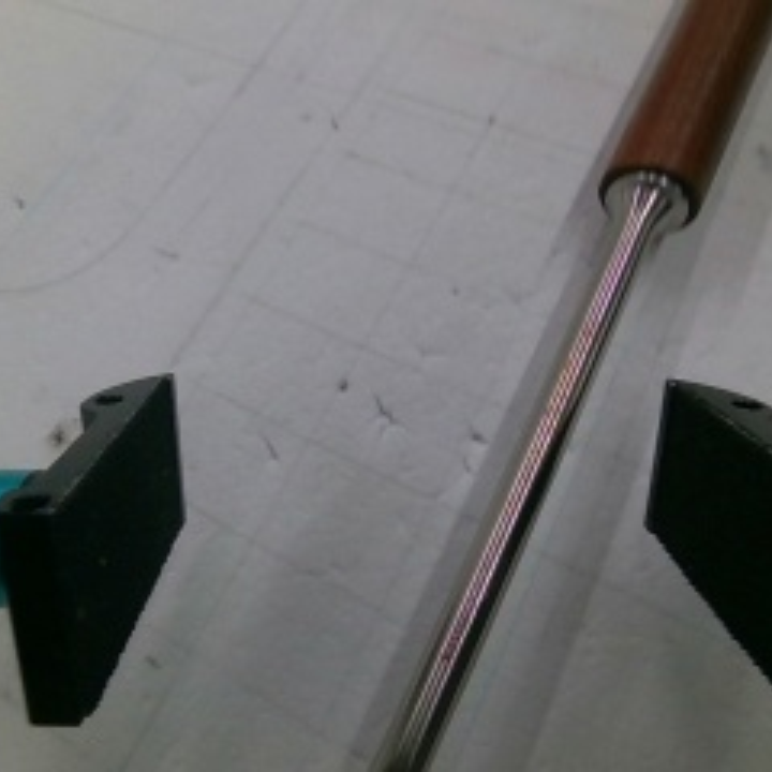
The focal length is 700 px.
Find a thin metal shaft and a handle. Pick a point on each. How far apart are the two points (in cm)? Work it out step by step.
Thin metal shaft: at (648, 207), depth ~ 11.6 cm
Handle: at (677, 136), depth ~ 11.6 cm
Gap across the image ~ 1.3 cm
Depth gap = 11.6 - 11.6 = 0.0 cm
Straight-line distance = sqrt(gap across the image**2 + depth gap**2) = sqrt(1.3**2 + 0.0**2) = 1.3 cm
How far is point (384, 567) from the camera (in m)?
0.112
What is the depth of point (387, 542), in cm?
11.4
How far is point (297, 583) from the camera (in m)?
0.113
